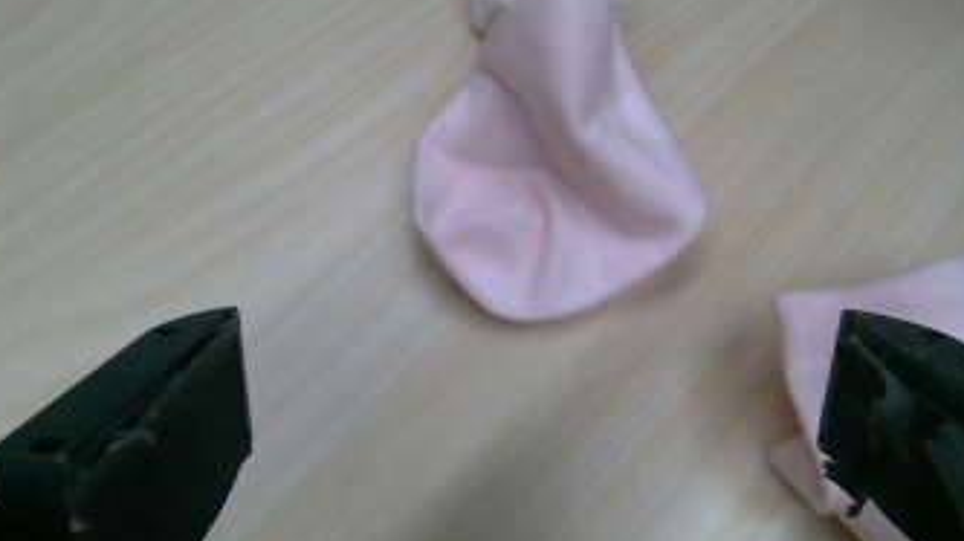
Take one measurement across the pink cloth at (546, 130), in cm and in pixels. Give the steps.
Physical size ≈ 7.0 cm
Endpoints: (419, 179), (646, 93)
Size in the image = √((646 − 419)² + (179 − 93)²) = 243 px
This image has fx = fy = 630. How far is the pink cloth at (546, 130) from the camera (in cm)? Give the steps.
Depth = focal length × physical size / size in the image = 630 × 7.0 / 243 = 18.1 cm
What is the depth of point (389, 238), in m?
0.180
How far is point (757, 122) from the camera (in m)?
0.212
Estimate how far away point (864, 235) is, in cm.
19.6
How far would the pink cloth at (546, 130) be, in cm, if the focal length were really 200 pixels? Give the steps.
Depth = focal length × physical size / size in the image = 200 × 7.0 / 243 = 5.8 cm
